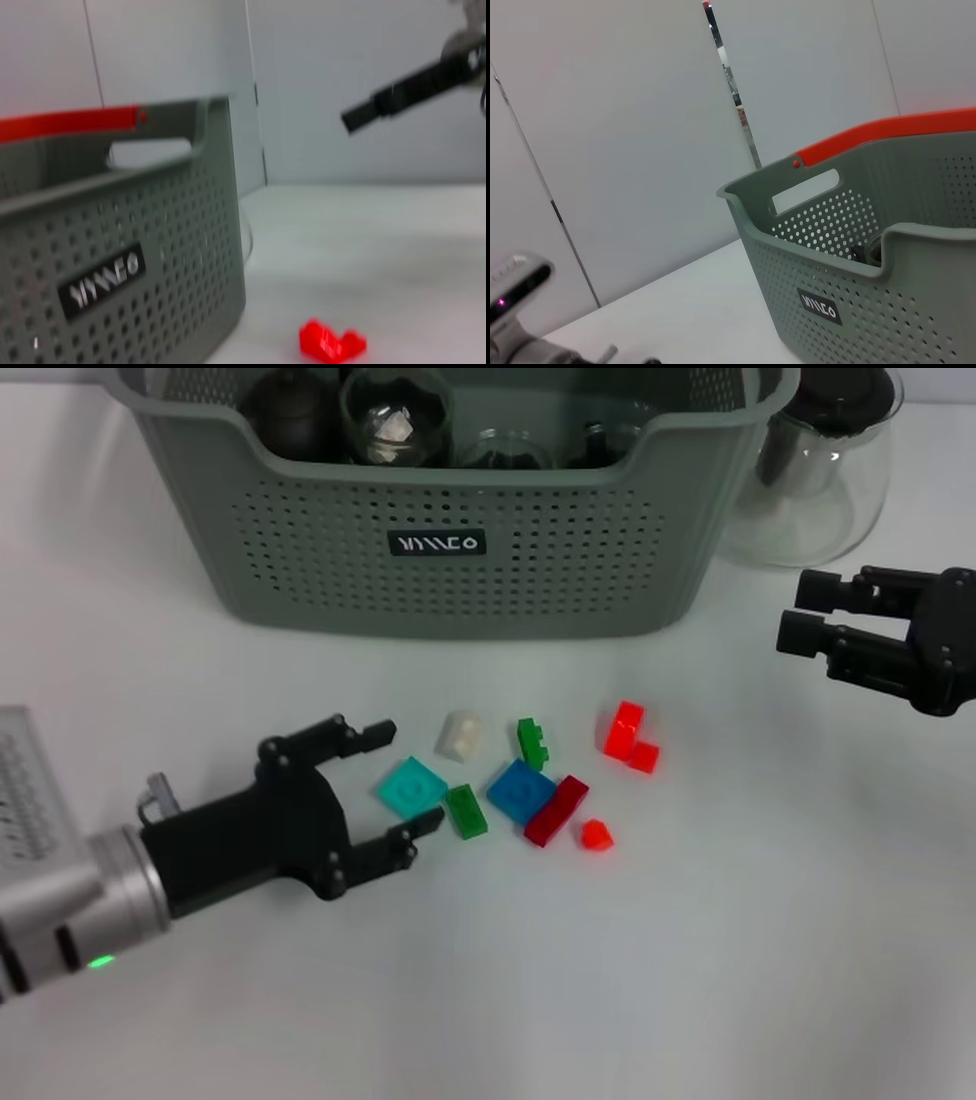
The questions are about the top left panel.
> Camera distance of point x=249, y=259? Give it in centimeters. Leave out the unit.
54.4
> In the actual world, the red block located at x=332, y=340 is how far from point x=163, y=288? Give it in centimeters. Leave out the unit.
12.6
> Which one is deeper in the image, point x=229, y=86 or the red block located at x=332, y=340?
point x=229, y=86
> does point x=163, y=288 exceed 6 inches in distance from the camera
Yes.
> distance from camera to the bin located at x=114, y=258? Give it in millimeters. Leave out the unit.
252
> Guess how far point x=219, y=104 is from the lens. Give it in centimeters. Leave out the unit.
34.1
